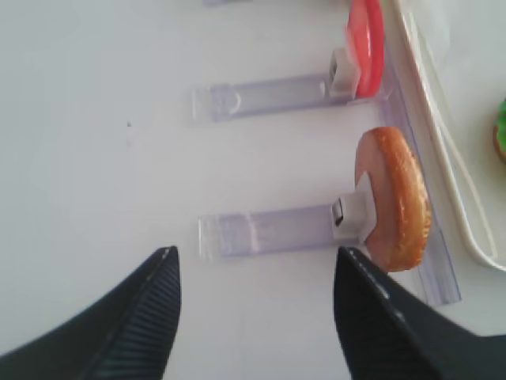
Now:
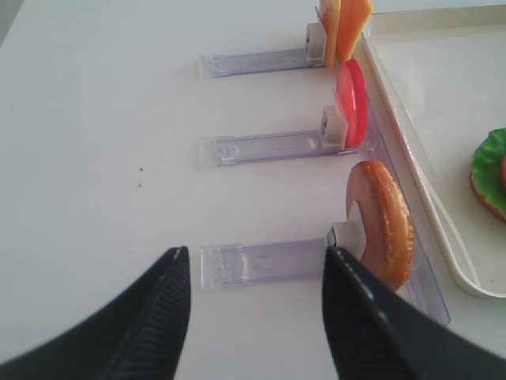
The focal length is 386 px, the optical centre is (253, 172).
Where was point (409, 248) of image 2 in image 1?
[424, 235]
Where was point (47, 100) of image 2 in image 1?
[19, 43]
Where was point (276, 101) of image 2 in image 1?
[277, 39]
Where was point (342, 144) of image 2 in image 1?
[353, 93]
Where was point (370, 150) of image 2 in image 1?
[384, 99]
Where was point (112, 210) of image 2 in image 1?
[101, 174]
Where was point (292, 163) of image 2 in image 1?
[295, 115]
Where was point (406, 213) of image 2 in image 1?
[424, 197]
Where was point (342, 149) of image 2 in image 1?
[353, 98]
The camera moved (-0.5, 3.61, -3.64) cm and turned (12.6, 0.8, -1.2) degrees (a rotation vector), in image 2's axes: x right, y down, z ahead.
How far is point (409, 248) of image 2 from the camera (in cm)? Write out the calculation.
Same point in image 1: (424, 235)
Lens distortion: small
Without the rotation = (424, 235) rotated by (-12.6, -0.8, 1.2) degrees = (426, 330)
Shift in y = 330 - 248 = 82 px
Pixels from centre = 330 - 172 = 158 px
Depth = (focal length × move down - pixels from centre × move ahead) / shift = (386 × 3.61 - 158 × (-3.64)) / 82 = (1393.46 - (-575.12)) / 82 = 1968.58 / 82 = 24.0 cm
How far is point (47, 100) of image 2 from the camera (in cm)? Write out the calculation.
Same point in image 1: (19, 43)
Lens distortion: small
Without the rotation = (19, 43) rotated by (-12.6, -0.8, 1.2) degrees = (25, 127)
Shift in y = 127 - 100 = 27 px
Pixels from centre = 127 - 172 = -45 px
Depth = (focal length × move down - pixels from centre × move ahead) / shift = (386 × 3.61 - (-45) × (-3.64)) / 27 = (1393.46 - 163.8) / 27 = 1229.66 / 27 = 45.5 cm
